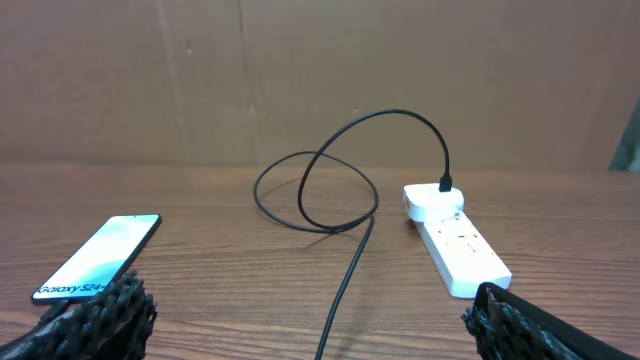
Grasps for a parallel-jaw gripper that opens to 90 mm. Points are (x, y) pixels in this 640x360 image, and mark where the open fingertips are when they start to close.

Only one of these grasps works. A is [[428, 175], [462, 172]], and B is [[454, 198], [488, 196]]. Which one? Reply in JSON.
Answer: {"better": "A", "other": "finger_hits_object"}

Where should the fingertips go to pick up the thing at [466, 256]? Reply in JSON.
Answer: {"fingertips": [[431, 177], [462, 172]]}

